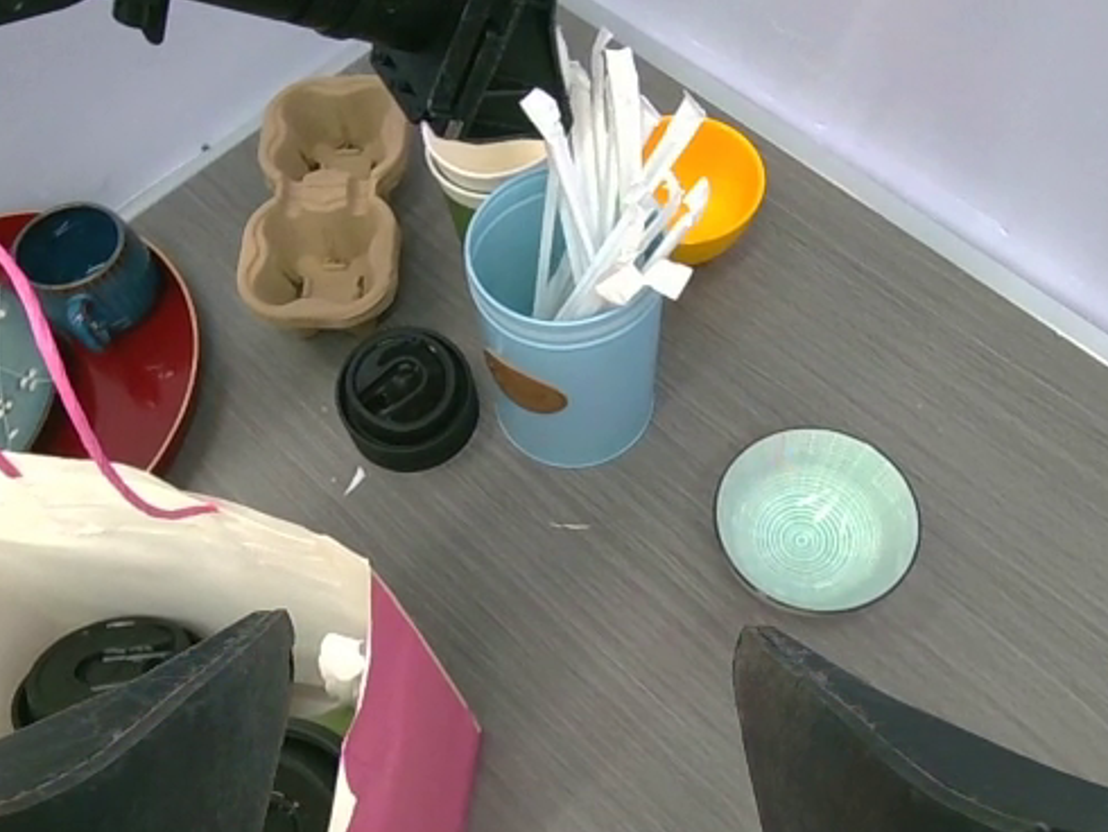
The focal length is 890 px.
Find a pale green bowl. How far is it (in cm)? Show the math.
Location: (817, 514)
Edge pixels: (715, 521), (919, 521)
Size in the image = 919 - 715 = 204 px
Actual size ≈ 11.1 cm
Distance from the camera = focal length * actual size / size in the image = 890 * 11.1 / 204 = 48.4 cm
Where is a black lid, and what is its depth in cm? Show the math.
Location: (410, 408)
Edge pixels: (376, 334), (440, 462)
Size in the image = sqrt((440 - 376)^2 + (462 - 334)^2) = 143 px
Actual size ≈ 9.2 cm
Distance from the camera = focal length * actual size / size in the image = 890 * 9.2 / 143 = 57.3 cm
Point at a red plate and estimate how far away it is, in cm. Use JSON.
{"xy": [139, 385], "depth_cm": 61.9}
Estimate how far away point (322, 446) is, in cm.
59.6
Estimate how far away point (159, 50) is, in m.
0.687
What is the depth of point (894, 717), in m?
0.099
